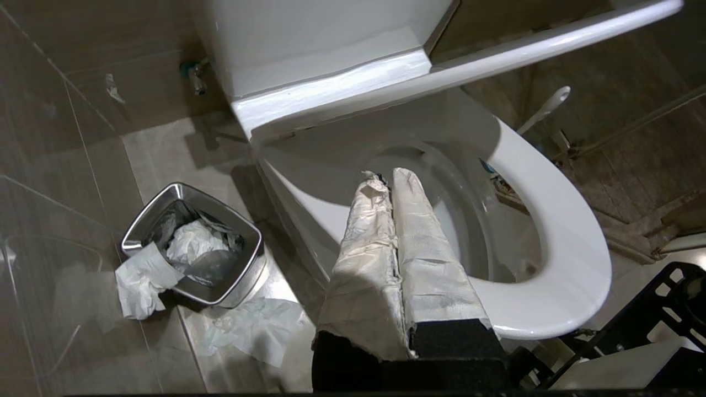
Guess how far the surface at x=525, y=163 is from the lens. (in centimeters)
That's 51.9 centimeters.

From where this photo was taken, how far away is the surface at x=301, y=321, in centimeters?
It's about 94.1 centimeters away.

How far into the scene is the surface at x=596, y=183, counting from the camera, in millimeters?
The depth is 1234 millimeters.

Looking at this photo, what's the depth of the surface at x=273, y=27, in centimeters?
Estimated at 50.7 centimeters.

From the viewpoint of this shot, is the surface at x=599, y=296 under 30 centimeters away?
nope

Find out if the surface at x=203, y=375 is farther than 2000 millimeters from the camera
nope

